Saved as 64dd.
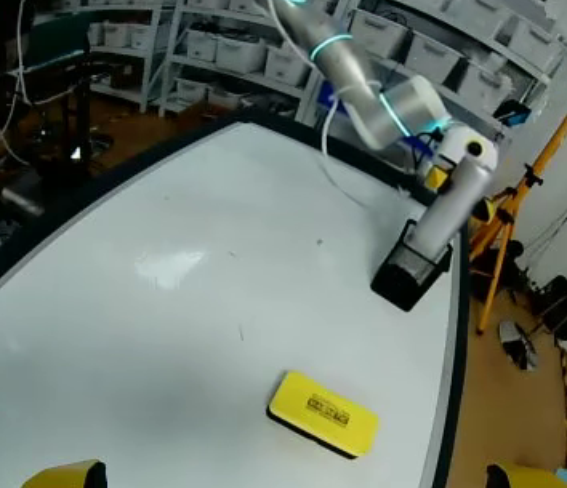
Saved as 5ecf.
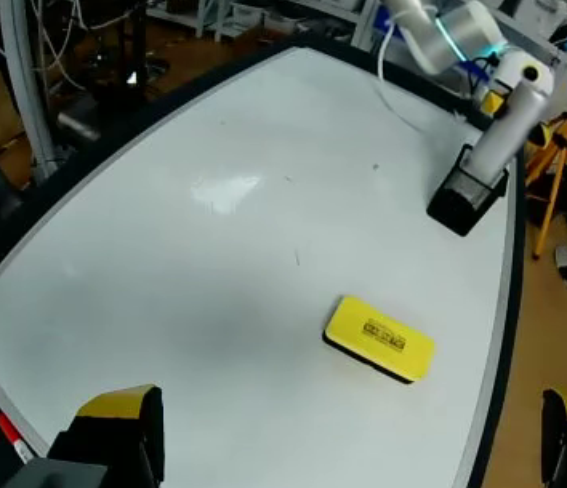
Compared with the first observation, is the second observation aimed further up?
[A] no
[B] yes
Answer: A
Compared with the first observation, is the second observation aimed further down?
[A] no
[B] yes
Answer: B
